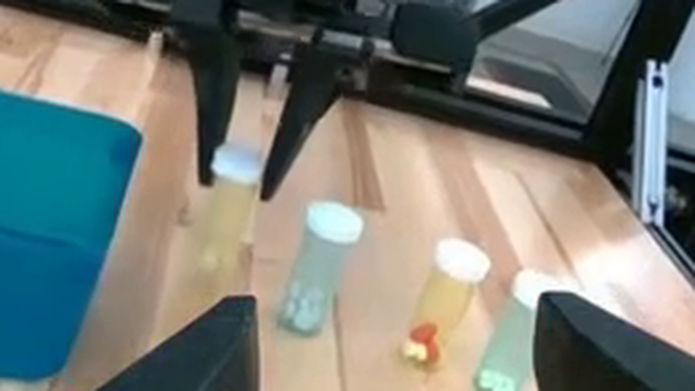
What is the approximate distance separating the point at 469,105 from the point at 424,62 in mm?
424

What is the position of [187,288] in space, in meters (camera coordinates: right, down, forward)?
(-0.080, 0.047, 0.431)

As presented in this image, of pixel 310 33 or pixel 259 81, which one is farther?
pixel 259 81

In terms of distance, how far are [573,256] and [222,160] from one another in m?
0.305

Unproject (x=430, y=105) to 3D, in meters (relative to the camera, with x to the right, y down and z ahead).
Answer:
(0.075, -0.083, 0.789)

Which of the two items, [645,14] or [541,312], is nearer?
[541,312]

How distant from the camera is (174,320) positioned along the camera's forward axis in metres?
0.404

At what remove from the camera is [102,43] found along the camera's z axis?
70.5 cm

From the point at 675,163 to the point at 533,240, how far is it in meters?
0.271

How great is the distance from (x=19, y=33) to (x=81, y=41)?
0.049 meters

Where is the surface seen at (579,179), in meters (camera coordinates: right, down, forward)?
(0.204, -0.014, 0.768)

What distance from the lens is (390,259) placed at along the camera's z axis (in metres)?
0.523

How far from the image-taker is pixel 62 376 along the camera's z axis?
34.7cm

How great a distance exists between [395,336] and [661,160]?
0.404 metres

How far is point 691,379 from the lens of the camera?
0.262 ft

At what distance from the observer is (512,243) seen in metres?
0.600

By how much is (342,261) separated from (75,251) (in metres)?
0.141

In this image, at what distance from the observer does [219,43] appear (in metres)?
0.390

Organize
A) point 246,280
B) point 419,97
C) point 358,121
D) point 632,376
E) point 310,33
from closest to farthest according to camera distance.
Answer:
point 632,376 → point 310,33 → point 246,280 → point 358,121 → point 419,97

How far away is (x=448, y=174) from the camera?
68.4 cm

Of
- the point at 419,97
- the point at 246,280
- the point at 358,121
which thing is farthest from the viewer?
the point at 419,97

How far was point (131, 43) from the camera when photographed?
28.68 inches

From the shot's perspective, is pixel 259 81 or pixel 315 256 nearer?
pixel 315 256
